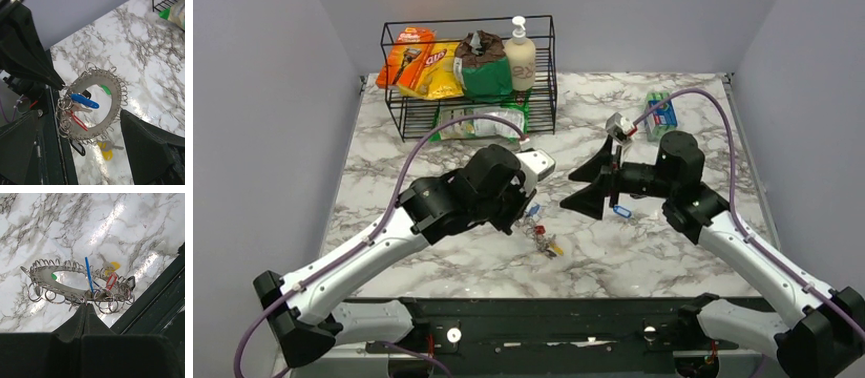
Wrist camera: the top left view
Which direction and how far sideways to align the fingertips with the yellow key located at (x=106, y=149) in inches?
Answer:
2.4 inches to the right
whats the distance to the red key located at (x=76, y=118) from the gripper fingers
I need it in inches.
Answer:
4.4 inches
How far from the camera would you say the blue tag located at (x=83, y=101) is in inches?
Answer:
9.2 inches
